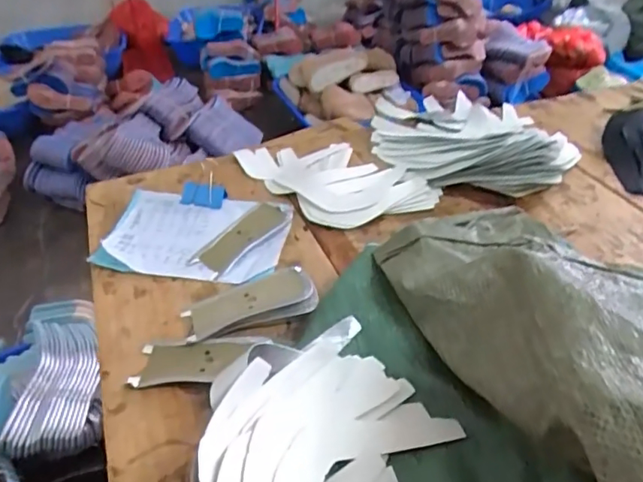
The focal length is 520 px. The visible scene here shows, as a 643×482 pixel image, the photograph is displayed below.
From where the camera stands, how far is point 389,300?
45.6 centimetres

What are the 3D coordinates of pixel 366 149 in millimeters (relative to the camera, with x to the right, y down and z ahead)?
(64, -128, 724)

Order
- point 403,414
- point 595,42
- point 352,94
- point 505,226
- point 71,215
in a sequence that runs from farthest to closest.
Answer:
point 595,42, point 352,94, point 71,215, point 505,226, point 403,414

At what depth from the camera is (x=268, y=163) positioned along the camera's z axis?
69.2cm

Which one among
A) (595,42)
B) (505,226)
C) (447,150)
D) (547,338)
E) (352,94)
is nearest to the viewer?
(547,338)

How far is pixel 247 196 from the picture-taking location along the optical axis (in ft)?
2.106

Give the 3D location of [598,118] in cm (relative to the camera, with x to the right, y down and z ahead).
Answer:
(40.8, -18.0, 76.2)

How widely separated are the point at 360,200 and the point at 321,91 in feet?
5.036

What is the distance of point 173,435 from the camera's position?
0.390 meters

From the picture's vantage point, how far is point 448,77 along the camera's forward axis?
219.9cm

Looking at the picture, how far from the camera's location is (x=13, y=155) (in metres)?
1.851

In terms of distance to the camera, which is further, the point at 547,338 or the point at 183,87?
the point at 183,87

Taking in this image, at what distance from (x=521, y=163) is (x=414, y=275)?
276 millimetres

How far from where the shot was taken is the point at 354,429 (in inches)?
14.61

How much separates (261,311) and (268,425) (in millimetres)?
120

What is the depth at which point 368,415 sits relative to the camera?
0.381m

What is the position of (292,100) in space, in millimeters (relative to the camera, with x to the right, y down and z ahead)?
(-128, -621, 2278)

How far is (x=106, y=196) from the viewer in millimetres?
638

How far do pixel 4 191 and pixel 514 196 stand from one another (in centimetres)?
176.0

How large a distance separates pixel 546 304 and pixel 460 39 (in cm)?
207.0

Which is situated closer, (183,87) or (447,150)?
(447,150)

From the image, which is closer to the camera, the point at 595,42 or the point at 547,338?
the point at 547,338

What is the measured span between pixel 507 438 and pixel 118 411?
0.292 metres
